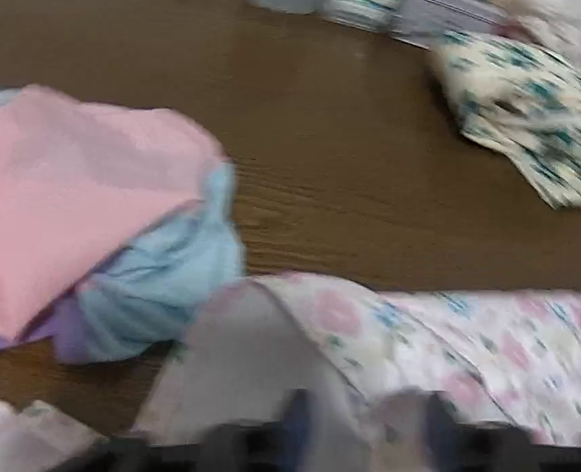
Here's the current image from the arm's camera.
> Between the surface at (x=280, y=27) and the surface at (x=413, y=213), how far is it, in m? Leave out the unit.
0.229
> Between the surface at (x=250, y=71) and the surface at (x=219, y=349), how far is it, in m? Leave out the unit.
0.229
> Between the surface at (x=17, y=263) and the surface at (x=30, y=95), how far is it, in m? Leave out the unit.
0.080
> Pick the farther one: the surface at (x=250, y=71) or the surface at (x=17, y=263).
surface at (x=250, y=71)
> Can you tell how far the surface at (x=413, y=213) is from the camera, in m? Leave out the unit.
0.277
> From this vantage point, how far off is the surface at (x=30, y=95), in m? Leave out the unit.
0.194
